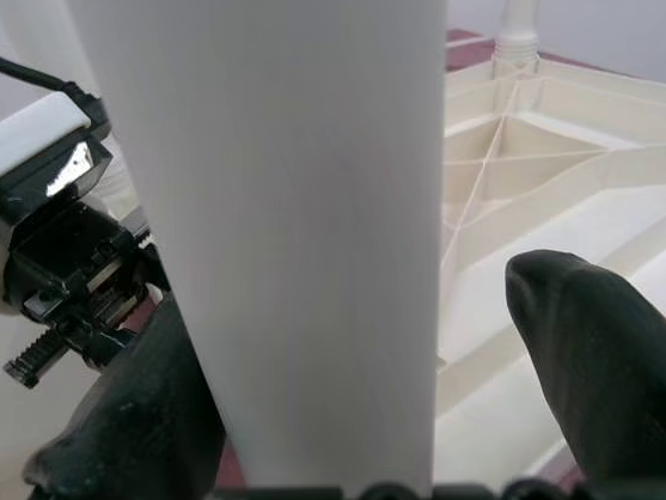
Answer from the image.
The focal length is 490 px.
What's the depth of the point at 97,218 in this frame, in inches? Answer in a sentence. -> The estimated depth of the point at 97,218 from the camera is 7.2 inches.
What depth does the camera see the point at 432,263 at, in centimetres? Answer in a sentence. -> Along the camera's viewing axis, the point at 432,263 is 6.4 centimetres out.
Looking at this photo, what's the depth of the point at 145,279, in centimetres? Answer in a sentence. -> The distance from the camera to the point at 145,279 is 20.2 centimetres.
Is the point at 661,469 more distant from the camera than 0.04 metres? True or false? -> True
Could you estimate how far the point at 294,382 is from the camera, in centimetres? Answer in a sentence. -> In camera coordinates, the point at 294,382 has a depth of 6.3 centimetres.
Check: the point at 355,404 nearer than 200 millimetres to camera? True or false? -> True
